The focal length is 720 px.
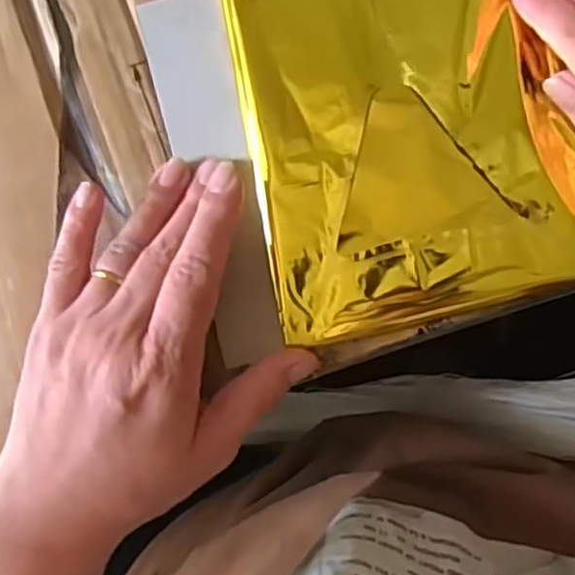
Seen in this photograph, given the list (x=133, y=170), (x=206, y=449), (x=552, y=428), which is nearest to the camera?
(x=206, y=449)

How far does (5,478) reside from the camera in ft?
0.908

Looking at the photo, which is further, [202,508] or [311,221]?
[202,508]

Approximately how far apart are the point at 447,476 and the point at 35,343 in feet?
0.724

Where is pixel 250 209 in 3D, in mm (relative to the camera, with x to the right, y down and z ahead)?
(-15, -33, 304)

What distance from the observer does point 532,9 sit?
28.9 centimetres

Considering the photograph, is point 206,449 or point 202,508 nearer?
point 206,449

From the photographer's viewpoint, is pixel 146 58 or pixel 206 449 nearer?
pixel 206 449

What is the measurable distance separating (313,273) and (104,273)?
3.30 inches

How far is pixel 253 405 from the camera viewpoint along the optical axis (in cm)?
29.2

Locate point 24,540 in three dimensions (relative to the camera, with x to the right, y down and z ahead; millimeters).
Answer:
(-93, 91, 265)

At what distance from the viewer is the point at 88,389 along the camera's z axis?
0.270 meters

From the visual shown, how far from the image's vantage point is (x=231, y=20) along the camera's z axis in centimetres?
31.3

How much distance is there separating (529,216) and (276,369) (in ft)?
0.397

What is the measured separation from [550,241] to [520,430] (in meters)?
0.207

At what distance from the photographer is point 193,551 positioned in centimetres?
44.0

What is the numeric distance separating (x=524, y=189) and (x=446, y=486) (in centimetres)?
17.1

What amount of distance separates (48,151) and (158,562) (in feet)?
0.864

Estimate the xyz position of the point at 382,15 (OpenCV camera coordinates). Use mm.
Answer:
(41, -116, 304)

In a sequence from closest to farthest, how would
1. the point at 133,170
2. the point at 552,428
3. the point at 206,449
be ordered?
1. the point at 206,449
2. the point at 133,170
3. the point at 552,428

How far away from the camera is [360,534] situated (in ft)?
1.078

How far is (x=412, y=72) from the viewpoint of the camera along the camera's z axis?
0.300m

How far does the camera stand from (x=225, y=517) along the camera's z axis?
450 millimetres
